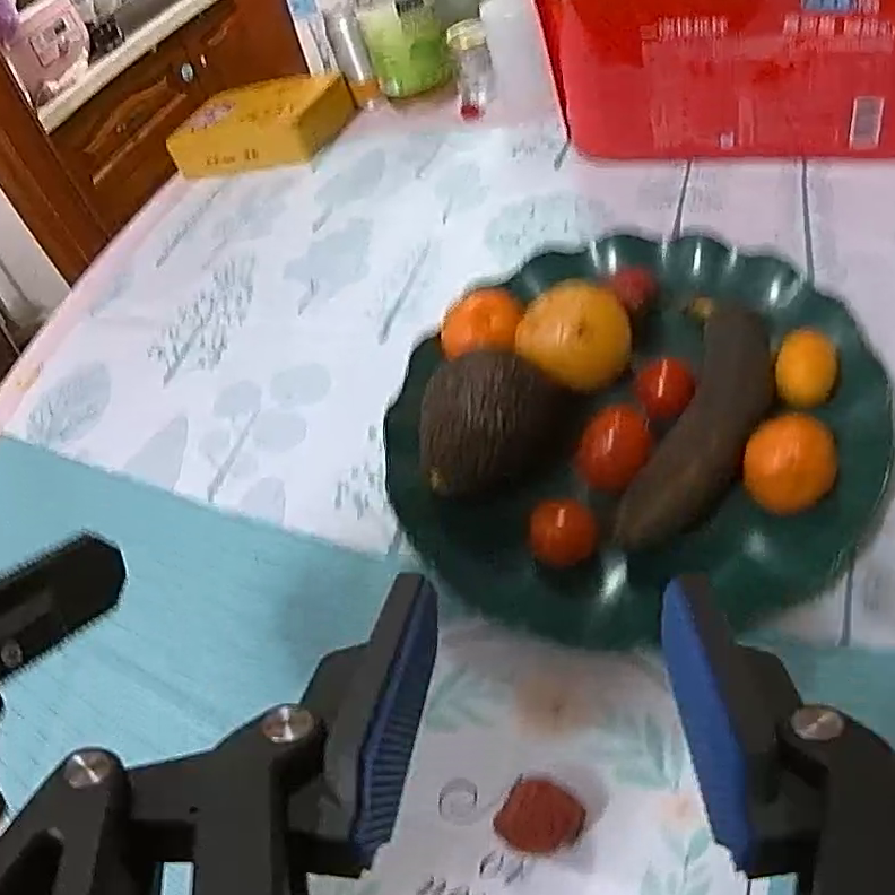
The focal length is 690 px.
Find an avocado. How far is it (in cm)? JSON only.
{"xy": [484, 422], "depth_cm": 29.2}
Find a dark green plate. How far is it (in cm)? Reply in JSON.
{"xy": [867, 403], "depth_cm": 29.7}
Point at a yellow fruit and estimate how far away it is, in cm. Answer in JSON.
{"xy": [579, 336], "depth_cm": 31.7}
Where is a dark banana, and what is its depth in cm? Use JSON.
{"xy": [698, 443], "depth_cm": 28.4}
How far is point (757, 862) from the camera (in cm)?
6.7
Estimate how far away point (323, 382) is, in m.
0.40
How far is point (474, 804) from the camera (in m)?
0.24
